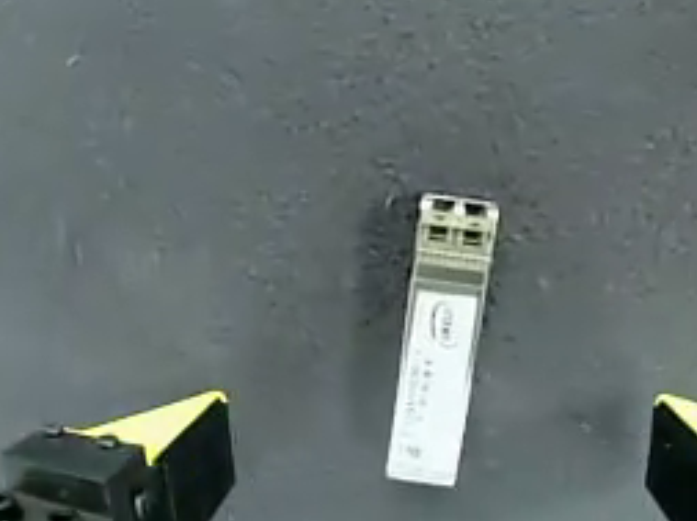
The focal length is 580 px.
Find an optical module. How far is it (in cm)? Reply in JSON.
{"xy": [439, 340], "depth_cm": 10.3}
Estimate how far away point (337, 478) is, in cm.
10.9
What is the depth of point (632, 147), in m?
0.11
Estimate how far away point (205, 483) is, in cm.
8.8
